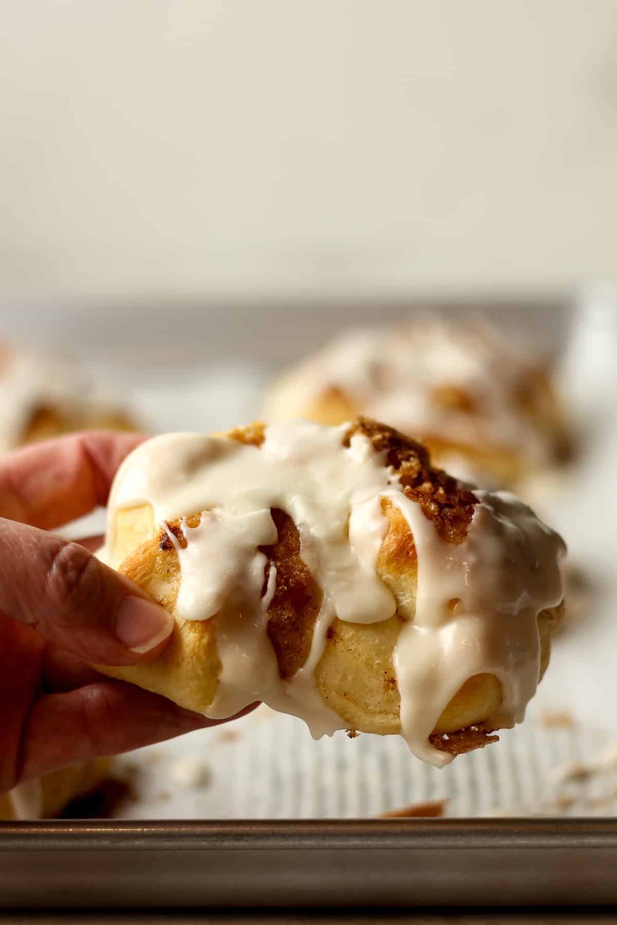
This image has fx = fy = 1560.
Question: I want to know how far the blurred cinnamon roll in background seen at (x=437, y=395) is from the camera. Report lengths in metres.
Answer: 0.559 metres.

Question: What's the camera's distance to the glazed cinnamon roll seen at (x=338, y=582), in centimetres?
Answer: 30.5 centimetres.

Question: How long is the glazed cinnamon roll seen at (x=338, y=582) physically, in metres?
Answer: 0.090 metres.

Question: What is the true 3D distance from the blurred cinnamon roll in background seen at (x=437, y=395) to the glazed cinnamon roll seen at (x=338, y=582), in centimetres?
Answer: 26.2 centimetres.

